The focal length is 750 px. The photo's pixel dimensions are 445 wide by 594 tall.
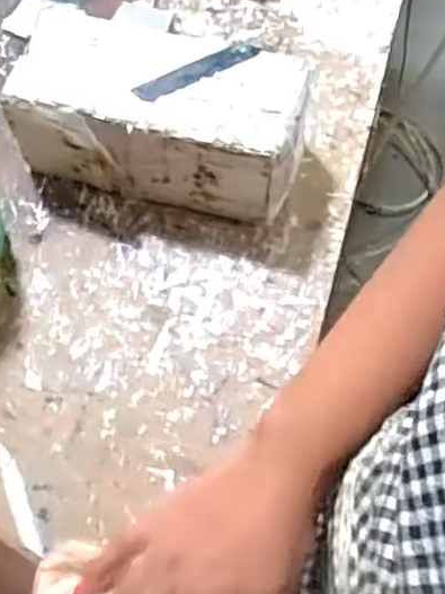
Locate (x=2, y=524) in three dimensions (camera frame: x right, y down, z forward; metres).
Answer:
(-0.152, 0.156, 0.527)

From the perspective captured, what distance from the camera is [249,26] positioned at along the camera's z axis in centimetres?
72.0

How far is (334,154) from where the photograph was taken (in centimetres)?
65.1

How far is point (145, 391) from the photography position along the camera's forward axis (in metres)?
0.569

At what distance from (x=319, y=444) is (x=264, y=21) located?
0.452m

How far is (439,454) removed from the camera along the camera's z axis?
0.901 ft

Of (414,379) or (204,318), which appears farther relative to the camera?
(204,318)

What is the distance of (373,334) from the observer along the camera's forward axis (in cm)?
43.5

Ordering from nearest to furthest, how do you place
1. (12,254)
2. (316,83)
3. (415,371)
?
(415,371) < (12,254) < (316,83)

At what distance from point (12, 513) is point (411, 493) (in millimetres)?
333

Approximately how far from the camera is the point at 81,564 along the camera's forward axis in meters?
0.476

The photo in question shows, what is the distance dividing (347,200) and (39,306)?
0.880 feet

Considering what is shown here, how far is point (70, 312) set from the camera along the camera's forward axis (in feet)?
1.956

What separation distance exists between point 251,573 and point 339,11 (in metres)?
0.535

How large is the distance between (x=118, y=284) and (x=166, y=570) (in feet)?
0.821

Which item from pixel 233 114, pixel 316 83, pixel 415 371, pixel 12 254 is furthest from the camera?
pixel 316 83

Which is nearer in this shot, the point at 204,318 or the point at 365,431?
the point at 365,431

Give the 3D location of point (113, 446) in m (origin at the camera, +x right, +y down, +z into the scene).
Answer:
(-0.080, 0.107, 0.553)

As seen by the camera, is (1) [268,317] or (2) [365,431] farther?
(1) [268,317]

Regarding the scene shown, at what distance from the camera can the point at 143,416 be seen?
562 mm

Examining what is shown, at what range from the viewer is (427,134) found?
1597 mm

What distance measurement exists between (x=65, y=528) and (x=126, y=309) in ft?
0.546

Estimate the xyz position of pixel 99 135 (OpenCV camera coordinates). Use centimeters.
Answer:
(-9.3, -12.2, 55.3)
